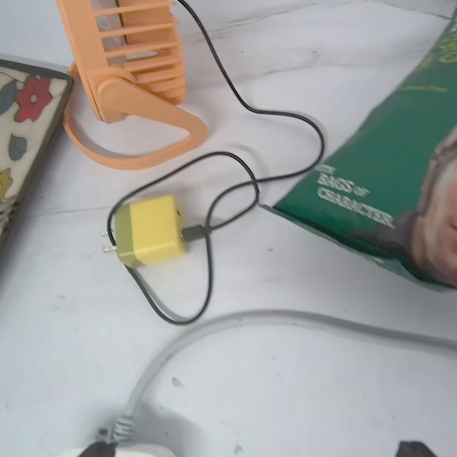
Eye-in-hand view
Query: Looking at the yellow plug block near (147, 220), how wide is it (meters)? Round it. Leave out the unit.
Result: 0.05
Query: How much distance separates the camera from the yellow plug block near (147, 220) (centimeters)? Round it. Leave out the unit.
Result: 26
